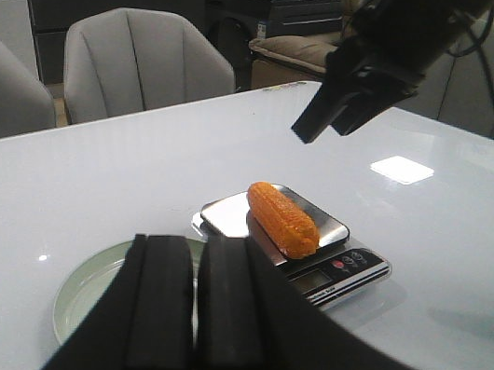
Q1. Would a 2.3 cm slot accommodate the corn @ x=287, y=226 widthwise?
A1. No

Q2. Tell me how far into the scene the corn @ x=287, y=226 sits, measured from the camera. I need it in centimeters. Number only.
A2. 47.3

